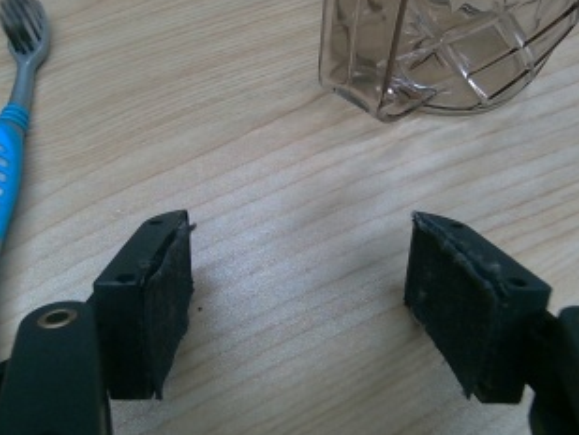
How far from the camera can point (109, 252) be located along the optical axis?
110mm

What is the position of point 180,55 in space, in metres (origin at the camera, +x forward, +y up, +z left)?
(0.153, 0.062, 0.042)

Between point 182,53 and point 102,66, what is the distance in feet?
0.100

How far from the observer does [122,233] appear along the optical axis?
113 millimetres

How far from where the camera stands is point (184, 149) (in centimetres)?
13.0

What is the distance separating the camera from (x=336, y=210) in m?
0.121

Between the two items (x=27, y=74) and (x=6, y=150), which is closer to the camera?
(x=6, y=150)

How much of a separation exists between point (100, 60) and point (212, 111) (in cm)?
5.2

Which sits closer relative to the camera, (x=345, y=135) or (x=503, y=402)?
(x=503, y=402)

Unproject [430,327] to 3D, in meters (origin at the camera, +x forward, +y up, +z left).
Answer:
(0.087, -0.023, -0.029)

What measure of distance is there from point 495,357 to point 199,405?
2.46 inches

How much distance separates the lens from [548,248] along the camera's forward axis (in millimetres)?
119

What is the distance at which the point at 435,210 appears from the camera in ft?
0.406

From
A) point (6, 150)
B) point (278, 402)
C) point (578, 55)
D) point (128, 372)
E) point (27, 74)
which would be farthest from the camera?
point (578, 55)

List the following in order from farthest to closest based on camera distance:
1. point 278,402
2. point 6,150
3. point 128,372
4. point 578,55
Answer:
point 578,55 → point 6,150 → point 278,402 → point 128,372

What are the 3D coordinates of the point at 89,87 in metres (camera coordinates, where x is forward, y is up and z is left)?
(0.142, 0.047, 0.072)

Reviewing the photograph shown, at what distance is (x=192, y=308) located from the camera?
0.103 m

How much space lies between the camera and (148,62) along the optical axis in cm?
15.0

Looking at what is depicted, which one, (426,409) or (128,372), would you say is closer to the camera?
(128,372)

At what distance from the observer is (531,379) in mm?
68

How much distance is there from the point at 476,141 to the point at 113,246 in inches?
4.69

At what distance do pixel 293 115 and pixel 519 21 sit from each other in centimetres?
6.9

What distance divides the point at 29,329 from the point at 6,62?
0.134m
